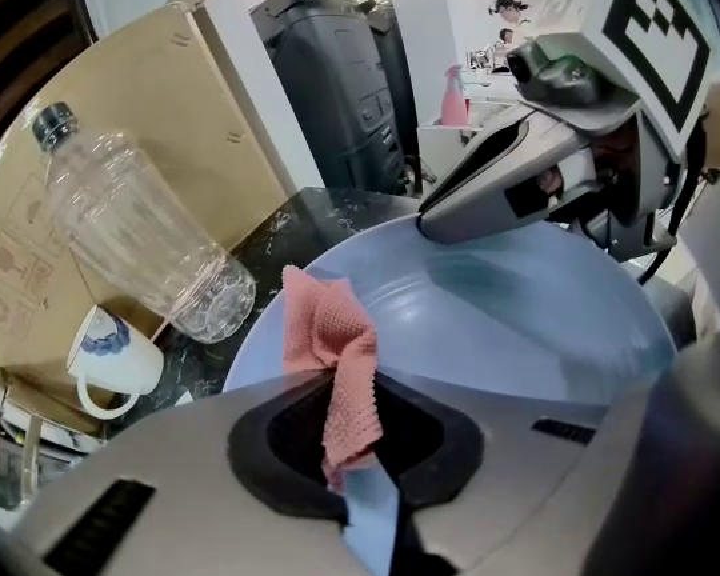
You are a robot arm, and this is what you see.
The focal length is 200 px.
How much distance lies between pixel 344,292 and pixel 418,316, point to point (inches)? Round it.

2 inches

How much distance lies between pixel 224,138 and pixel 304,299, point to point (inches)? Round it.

9 inches

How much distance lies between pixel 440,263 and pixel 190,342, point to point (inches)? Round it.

10 inches

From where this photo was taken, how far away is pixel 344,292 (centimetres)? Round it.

12 centimetres

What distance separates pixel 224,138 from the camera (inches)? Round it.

6 inches

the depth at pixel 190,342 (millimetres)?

174 millimetres

